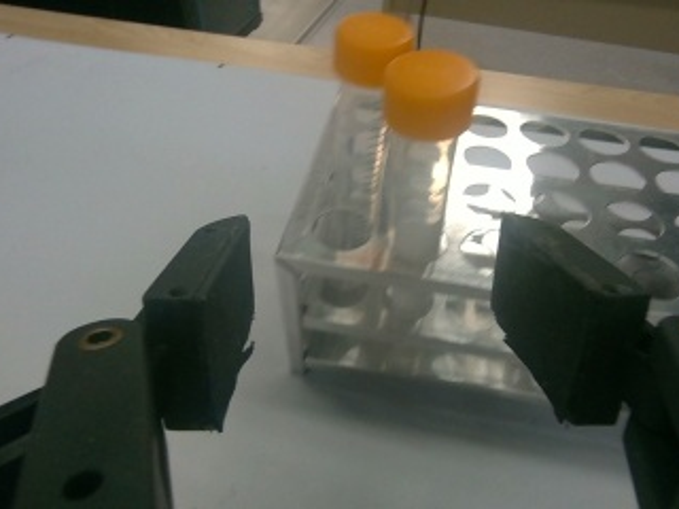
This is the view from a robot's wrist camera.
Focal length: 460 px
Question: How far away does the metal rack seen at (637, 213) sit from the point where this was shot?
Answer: roughly 15.5 centimetres

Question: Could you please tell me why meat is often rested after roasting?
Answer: Resting lets the juices settle back through the meat, so less is lost when it is carved.

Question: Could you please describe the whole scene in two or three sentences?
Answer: Two clear tubes with orange caps stand in a shiny metal rack full of round holes, which rests on a white surface with a wooden edge. The dark jaws of a gripper reach in from the left and right sides, open in front of the rack.

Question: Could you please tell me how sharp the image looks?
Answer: Somewhat soft and blurry

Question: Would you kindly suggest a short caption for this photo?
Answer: Gripper approaching capped tubes in a rack

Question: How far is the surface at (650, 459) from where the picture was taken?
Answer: roughly 6.6 centimetres

